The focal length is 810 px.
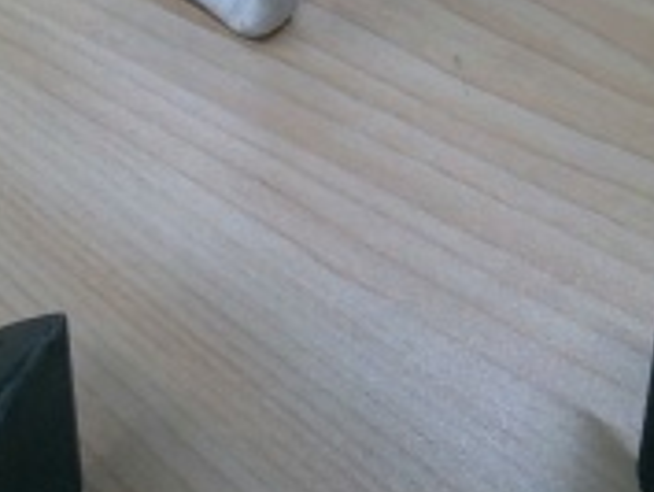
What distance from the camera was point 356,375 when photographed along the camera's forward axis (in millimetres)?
110

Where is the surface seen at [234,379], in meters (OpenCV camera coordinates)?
(-0.013, 0.018, 0.109)

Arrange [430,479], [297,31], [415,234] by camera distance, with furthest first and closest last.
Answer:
[297,31]
[415,234]
[430,479]

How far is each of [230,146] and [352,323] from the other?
3.8cm

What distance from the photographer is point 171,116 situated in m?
0.135

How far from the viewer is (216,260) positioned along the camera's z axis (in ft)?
0.393

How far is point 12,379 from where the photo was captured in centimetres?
7.1

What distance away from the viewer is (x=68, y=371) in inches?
3.29

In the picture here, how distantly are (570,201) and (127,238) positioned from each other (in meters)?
0.069

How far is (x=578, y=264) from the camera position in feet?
0.401

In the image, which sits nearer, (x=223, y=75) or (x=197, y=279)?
(x=197, y=279)

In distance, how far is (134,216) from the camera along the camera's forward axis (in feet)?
0.406

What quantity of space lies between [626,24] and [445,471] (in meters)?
0.094

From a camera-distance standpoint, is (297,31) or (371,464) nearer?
(371,464)

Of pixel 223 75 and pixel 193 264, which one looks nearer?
pixel 193 264

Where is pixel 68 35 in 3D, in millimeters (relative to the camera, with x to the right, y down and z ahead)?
(-47, -38, 145)

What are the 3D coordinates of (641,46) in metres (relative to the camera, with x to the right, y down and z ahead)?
(0.056, -0.036, 0.149)

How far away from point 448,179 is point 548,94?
27mm

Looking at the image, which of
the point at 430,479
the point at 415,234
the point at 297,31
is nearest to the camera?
the point at 430,479

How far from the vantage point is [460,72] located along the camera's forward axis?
0.143 meters

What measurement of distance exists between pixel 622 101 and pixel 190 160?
7.4 cm

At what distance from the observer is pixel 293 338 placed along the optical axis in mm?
113
